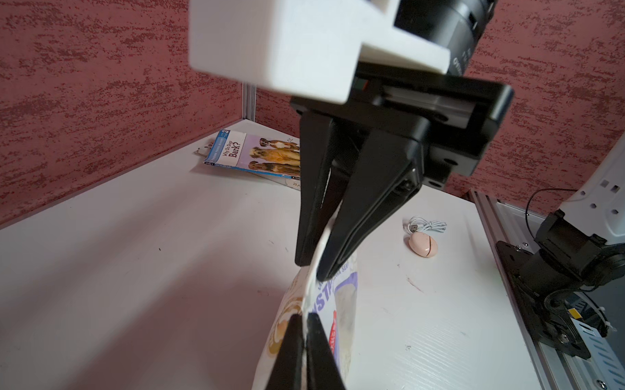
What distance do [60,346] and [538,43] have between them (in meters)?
0.89

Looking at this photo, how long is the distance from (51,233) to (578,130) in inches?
39.75

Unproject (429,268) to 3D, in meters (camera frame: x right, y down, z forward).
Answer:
(0.203, 0.120, 0.409)

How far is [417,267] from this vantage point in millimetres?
406

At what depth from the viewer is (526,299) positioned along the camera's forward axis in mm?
390

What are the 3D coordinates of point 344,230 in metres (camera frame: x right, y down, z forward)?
(0.016, 0.017, 0.117)

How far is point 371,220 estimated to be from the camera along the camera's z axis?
138 mm

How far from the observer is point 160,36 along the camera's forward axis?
0.44 meters

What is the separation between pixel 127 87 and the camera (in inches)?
16.46

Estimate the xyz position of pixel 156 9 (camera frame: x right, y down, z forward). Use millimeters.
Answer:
(-292, -324, 418)

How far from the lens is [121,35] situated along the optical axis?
38.1 cm

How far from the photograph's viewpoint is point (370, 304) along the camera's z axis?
0.33 m

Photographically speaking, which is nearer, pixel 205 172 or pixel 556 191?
pixel 205 172

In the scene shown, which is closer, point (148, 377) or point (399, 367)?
point (148, 377)

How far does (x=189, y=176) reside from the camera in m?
0.46

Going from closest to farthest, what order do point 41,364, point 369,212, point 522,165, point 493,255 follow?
1. point 369,212
2. point 41,364
3. point 493,255
4. point 522,165

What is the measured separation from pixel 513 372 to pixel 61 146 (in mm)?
718

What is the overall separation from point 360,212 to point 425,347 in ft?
0.93

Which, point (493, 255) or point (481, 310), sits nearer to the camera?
point (481, 310)

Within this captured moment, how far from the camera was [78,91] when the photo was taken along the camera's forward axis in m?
0.35

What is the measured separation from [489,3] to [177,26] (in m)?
0.56

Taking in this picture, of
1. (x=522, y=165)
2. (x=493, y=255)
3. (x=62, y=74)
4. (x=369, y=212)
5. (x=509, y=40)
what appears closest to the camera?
(x=369, y=212)

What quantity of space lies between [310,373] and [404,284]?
1.134 feet
